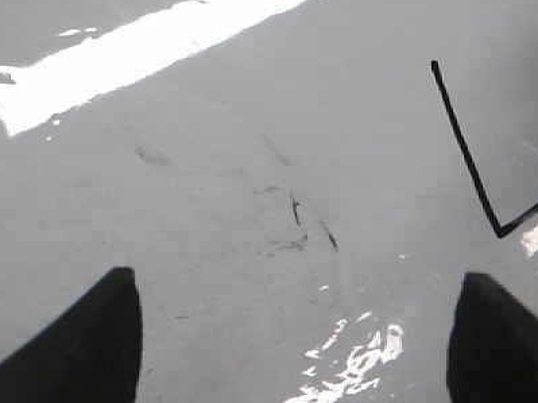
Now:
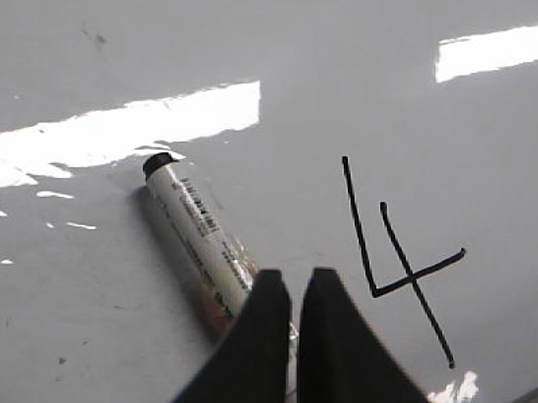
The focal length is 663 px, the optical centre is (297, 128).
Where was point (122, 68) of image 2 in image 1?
[128, 3]
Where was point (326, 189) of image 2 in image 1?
[417, 110]
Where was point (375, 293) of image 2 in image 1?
[500, 232]
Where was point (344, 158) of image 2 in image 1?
[433, 64]
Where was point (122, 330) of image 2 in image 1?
[191, 344]
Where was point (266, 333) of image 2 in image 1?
on the gripper
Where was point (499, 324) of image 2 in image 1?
out of view
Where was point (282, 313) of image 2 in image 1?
on the gripper
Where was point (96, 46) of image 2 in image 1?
out of view
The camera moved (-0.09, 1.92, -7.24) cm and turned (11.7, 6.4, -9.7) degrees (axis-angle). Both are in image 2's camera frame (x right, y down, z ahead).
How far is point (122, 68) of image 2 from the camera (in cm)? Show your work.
Same point in image 1: (128, 3)
Lens distortion: small
With the camera's turn undone = (128, 3) rotated by (-11.7, -6.4, 9.7) degrees = (64, 104)
Disparity in x = 64 - 122 = -58 px
Pixels from centre = 64 - 297 = -233 px
Depth = (focal length * move right - pixels from centre * move ahead) / disparity = (663 * (-0.09) - (-233) * (-7.24)) / (-58) = (-59.67 - 1686.92) / (-58) = -1746.59 / (-58) = 30.1 cm
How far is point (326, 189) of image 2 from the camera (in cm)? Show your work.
Same point in image 1: (417, 110)
Lens distortion: small
With the camera's turn undone = (417, 110) rotated by (-11.7, -6.4, 9.7) degrees = (333, 260)
Disparity in y = 260 - 189 = 71 px
Pixels from centre = 260 - 128 = 132 px
Depth = (focal length * move down - pixels from centre * move ahead) / disparity = (663 * 1.92 - 132 * (-7.24)) / 71 = (1272.96 - (-955.68)) / 71 = 2228.64 / 71 = 31.4 cm
